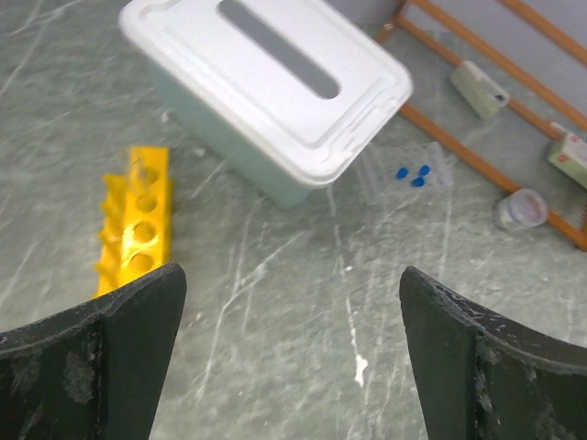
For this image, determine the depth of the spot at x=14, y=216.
About 47.0 cm.
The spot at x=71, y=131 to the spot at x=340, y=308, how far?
About 42.0 cm, straight-line.
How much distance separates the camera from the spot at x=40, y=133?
Looks like 51.2 cm.
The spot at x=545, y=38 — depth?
Close to 58.1 cm.
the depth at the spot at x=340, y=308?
Roughly 52.0 cm.
